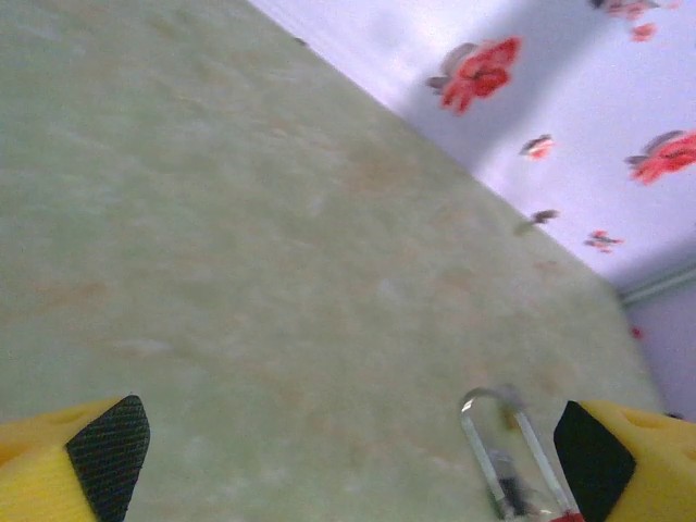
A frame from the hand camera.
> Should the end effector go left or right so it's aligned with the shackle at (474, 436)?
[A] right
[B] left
A
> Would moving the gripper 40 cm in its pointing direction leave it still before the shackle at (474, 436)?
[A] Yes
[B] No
B
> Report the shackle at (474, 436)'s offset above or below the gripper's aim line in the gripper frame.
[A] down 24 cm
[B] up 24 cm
A
